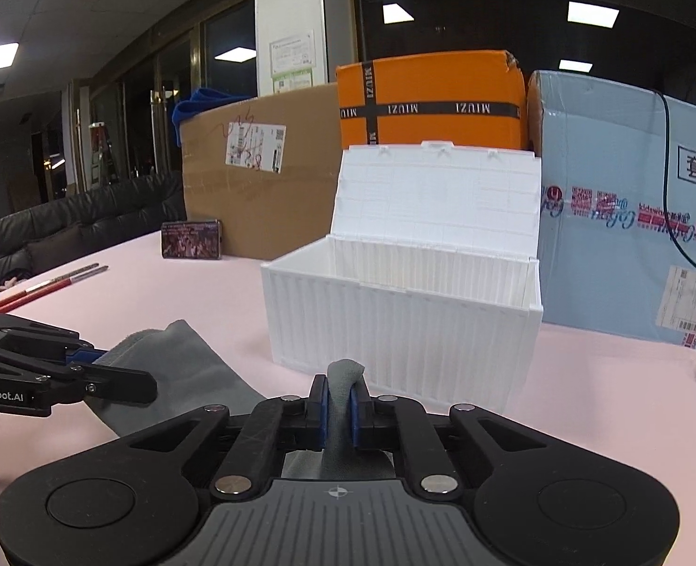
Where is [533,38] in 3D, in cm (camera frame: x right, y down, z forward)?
(180.2, -236.7, 241.0)

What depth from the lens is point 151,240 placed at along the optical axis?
2.834ft

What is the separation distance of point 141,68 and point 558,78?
4.36 meters

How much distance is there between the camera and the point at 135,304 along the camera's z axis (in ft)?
1.49

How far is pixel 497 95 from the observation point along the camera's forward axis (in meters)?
0.28

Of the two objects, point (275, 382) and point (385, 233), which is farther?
point (385, 233)

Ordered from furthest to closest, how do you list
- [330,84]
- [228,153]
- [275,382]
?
[228,153], [330,84], [275,382]

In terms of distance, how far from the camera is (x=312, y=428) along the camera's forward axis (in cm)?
9.3

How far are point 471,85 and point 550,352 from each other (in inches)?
10.82

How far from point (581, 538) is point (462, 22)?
12.285 ft

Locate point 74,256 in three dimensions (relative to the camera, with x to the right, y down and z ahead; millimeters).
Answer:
(-1517, -167, 1517)

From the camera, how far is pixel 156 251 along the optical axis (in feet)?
2.45

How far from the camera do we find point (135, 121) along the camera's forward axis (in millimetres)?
3270

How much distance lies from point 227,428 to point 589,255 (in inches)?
14.93

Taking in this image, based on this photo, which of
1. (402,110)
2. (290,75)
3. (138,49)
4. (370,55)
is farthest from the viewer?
(138,49)

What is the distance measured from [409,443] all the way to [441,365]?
0.564ft

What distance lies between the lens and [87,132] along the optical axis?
3.29 meters

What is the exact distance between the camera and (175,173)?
7.030 feet

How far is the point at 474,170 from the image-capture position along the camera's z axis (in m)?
0.30

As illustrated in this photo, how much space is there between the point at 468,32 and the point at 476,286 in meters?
3.48

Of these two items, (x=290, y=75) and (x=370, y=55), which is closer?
(x=290, y=75)

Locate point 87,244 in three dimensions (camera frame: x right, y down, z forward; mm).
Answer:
(-1500, -245, 1608)

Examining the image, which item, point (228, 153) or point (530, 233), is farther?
point (228, 153)
